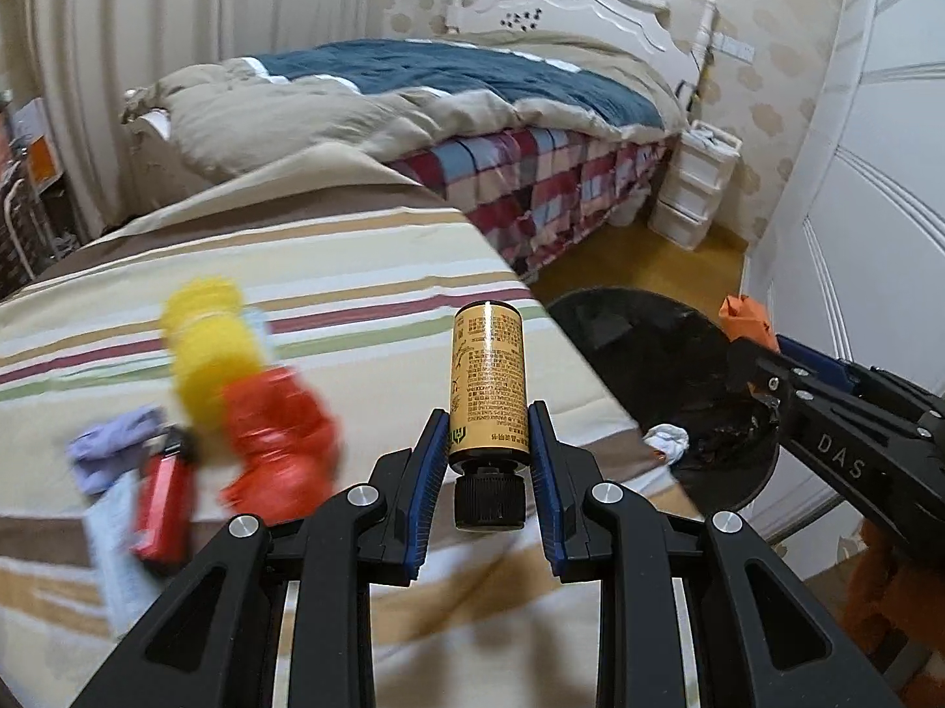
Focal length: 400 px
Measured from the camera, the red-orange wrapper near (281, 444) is one hundred thirty-six millimetres away.
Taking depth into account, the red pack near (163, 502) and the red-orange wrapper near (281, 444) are sixty-five millimetres apart.
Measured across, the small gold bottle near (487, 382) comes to twenty-two millimetres.
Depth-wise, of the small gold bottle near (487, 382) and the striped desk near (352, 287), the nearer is the small gold bottle.
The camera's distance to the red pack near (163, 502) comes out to one hundred thirteen millimetres.
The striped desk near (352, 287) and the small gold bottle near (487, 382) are one hundred seventy-two millimetres apart.
